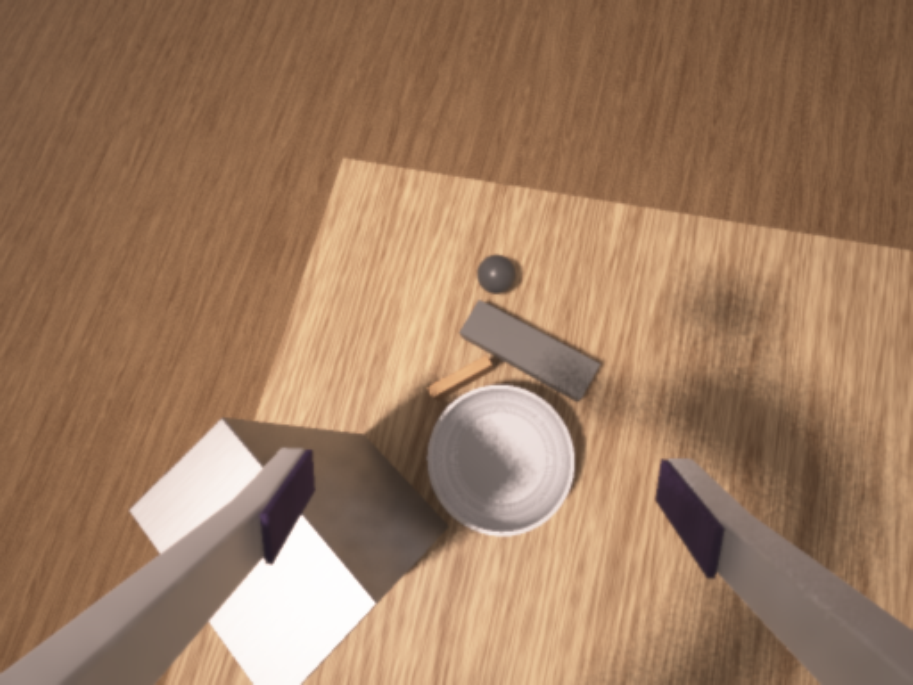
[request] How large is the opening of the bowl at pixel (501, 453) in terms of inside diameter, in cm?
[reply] 12.1cm
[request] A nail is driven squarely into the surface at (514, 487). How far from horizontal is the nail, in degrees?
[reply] 90 deg
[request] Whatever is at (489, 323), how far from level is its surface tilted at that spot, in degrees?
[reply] 0 deg
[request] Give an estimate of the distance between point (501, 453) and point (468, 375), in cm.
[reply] 8.2cm
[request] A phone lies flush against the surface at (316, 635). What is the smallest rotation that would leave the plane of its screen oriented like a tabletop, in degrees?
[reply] 0 deg
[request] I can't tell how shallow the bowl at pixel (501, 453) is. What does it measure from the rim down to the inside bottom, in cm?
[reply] 3.9cm
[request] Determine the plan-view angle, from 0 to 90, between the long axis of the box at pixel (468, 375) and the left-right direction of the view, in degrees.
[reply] 28 deg
